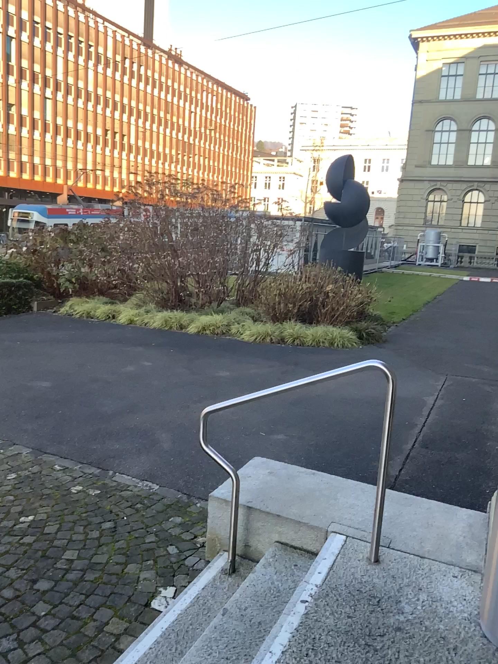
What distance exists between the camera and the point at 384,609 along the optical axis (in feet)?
7.68

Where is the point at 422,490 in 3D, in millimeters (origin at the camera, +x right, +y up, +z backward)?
(1408, -1334, -4449)

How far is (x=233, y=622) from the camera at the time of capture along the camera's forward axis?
2.41 m

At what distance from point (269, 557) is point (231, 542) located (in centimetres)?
28

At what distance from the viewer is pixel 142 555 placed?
3.29 m

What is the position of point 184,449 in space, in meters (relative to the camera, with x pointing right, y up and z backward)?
(-0.57, -1.10, -4.89)

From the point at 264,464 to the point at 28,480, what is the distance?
6.05ft

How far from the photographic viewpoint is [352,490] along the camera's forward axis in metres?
3.40

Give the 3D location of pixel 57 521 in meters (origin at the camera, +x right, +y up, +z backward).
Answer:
(-1.25, -1.29, -3.61)

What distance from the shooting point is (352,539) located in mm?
2857

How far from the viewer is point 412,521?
3084mm

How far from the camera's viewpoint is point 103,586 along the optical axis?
2.99 metres

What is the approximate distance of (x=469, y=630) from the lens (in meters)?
2.23

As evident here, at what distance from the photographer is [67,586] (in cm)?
298
